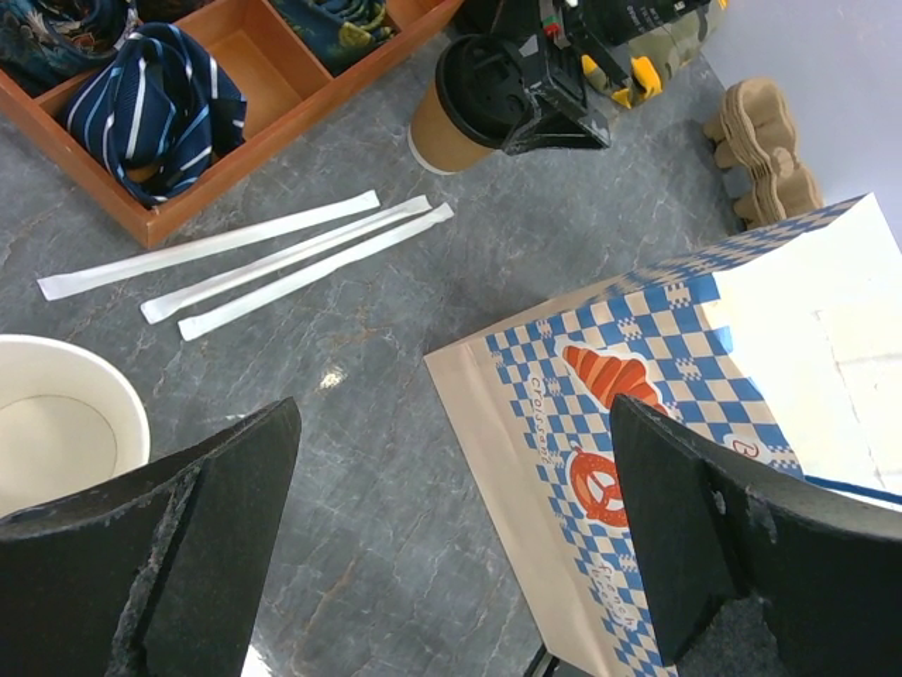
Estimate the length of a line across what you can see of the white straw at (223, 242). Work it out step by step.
Physical span ~ 23.9 cm
Edges: (43, 290), (378, 201)
Apparent span = sqrt((378 - 43)**2 + (290 - 201)**2) = 347 px
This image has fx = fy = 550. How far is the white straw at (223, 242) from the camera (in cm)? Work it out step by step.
Depth = focal length * physical span / apparent span = 550 * 23.9 / 347 = 37.9 cm
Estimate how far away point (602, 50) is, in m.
0.318
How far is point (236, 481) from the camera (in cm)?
10.7
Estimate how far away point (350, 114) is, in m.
0.462
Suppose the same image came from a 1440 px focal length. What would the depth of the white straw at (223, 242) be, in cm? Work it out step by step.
Depth = focal length * physical span / apparent span = 1440 * 23.9 / 347 = 99.2 cm
